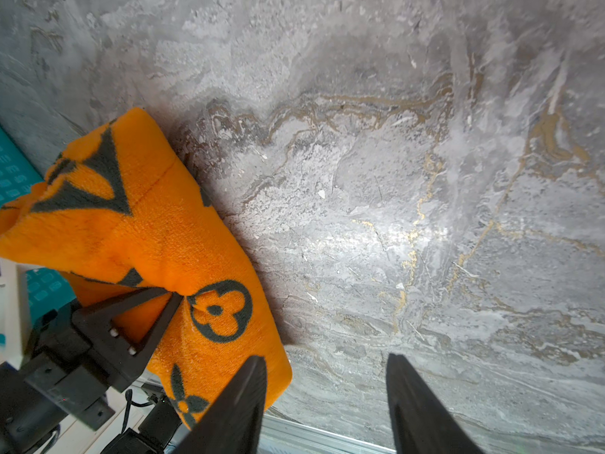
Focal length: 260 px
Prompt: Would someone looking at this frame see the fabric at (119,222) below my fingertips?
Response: No.

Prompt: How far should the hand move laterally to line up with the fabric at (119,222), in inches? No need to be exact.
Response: Should be 5 inches left.

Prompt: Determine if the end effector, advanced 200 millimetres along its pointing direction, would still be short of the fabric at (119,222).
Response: no

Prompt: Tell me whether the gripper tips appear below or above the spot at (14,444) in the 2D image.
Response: The gripper tips appear above the spot at (14,444) in the 2D image.

